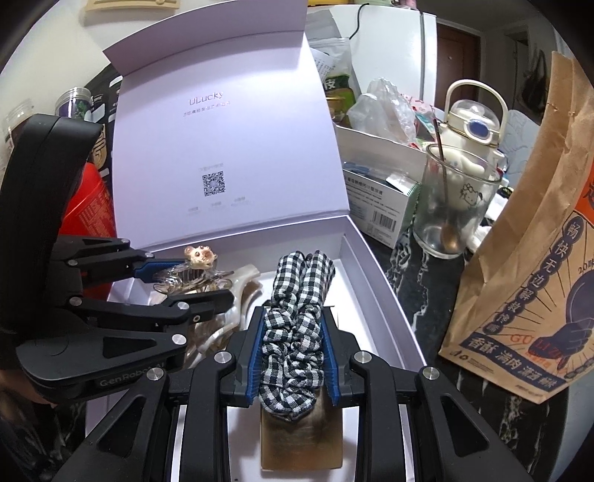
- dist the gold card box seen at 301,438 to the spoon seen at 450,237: 231 mm
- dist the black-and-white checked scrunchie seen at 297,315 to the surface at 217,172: 138 mm
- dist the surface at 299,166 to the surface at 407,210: 113 mm
